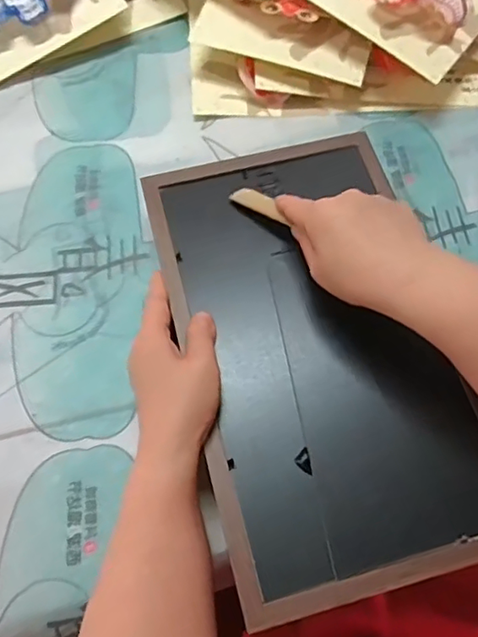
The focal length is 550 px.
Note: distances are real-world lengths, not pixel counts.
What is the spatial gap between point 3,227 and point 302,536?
370mm

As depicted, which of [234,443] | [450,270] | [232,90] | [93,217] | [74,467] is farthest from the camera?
[232,90]

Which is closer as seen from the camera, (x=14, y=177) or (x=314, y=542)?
(x=314, y=542)

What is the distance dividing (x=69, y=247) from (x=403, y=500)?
345 mm

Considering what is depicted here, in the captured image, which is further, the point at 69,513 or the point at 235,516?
the point at 69,513

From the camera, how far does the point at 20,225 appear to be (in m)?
0.504

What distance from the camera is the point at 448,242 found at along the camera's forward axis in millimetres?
484

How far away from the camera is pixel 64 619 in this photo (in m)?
0.369

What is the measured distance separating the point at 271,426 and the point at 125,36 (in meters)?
0.483

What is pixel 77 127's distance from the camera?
55.7 centimetres

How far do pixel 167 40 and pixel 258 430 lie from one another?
451mm

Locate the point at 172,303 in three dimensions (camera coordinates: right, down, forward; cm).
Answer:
(-5.0, -1.1, 41.6)

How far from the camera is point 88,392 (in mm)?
432

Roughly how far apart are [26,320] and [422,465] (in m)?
0.330

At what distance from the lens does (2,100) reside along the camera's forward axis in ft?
1.879

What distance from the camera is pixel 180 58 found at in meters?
0.587

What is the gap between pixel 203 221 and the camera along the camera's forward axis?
1.468 ft

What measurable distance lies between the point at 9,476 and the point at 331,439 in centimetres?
23.6

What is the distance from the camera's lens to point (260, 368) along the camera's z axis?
0.394 meters

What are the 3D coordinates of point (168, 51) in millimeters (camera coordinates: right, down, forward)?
(-74, -280, 594)

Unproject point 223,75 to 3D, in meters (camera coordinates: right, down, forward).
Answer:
(-0.015, -0.243, 0.561)

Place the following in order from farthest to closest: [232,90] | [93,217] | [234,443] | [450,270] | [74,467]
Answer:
[232,90] > [93,217] > [74,467] > [234,443] > [450,270]

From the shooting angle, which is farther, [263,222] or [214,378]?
[263,222]
